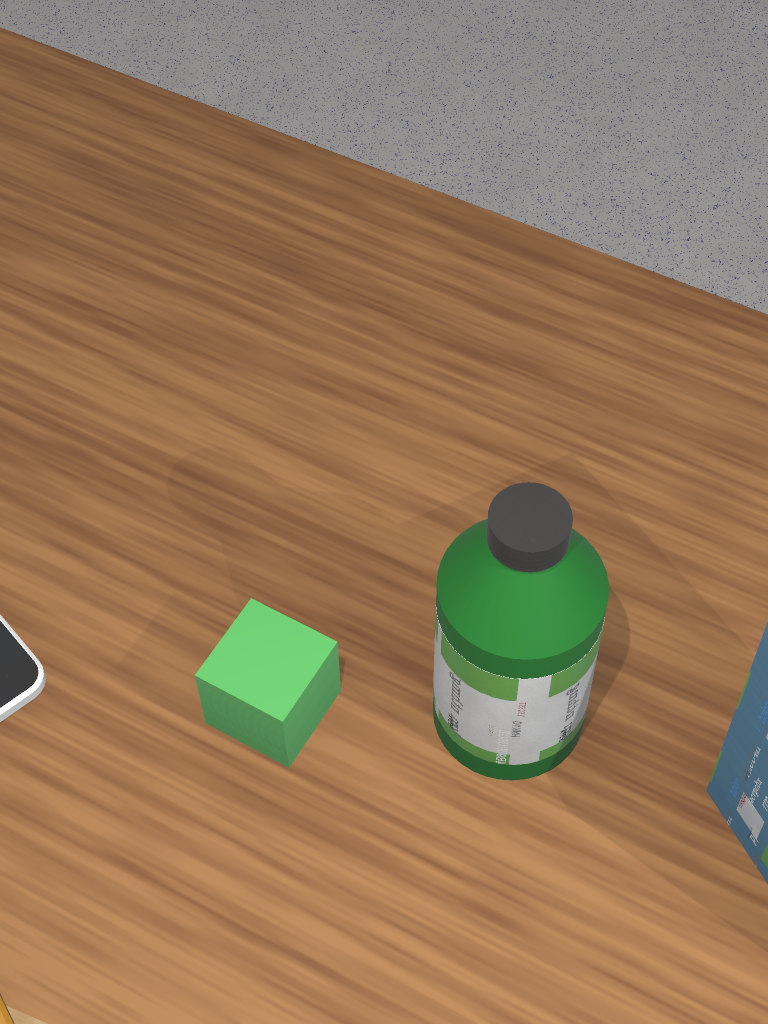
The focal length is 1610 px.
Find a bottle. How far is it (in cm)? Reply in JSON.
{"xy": [517, 635], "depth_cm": 58.3}
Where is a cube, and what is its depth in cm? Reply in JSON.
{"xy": [269, 682], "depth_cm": 65.0}
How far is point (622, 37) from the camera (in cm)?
230.7
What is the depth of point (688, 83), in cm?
225.0
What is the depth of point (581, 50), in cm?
229.2
